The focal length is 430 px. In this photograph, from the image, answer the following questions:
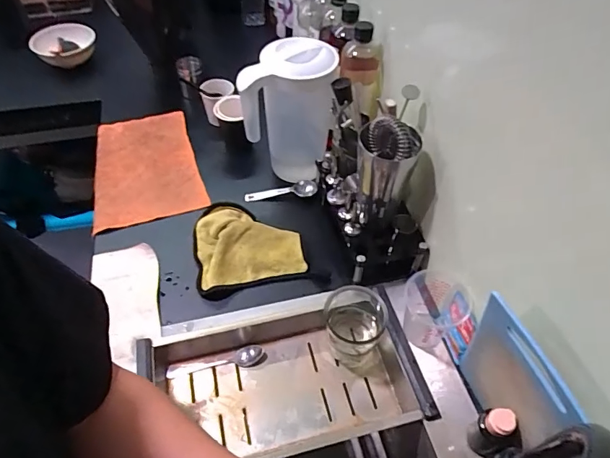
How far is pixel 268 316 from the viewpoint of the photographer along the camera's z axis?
2.139 feet

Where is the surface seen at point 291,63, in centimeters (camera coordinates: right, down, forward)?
(-2.1, -25.0, 65.0)

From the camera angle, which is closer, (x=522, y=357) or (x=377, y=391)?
(x=522, y=357)

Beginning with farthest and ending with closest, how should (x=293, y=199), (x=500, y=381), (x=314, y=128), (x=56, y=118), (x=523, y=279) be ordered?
1. (x=56, y=118)
2. (x=293, y=199)
3. (x=314, y=128)
4. (x=523, y=279)
5. (x=500, y=381)

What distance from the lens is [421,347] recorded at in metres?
0.641

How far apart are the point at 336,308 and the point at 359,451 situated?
0.826ft

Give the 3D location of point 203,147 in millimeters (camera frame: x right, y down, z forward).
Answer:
(-217, -173, 914)

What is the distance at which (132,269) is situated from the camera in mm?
691

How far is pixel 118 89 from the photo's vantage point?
1.091 meters

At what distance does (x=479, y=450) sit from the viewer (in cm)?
53.4

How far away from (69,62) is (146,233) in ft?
1.823

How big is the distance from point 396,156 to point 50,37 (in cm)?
90.5

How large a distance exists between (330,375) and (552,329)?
0.325m

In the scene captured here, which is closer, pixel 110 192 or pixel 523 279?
pixel 523 279

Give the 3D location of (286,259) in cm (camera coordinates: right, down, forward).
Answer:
(-3.0, 5.0, 70.3)

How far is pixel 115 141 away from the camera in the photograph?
89.5 centimetres

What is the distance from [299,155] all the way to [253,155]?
0.301 feet

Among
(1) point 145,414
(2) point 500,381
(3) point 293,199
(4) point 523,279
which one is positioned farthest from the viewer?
(3) point 293,199

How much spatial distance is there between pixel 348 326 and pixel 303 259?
0.424 feet

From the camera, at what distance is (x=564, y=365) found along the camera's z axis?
428mm

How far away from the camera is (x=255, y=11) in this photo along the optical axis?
118.3 cm

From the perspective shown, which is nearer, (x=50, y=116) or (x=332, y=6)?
(x=332, y=6)

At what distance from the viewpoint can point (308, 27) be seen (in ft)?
2.757
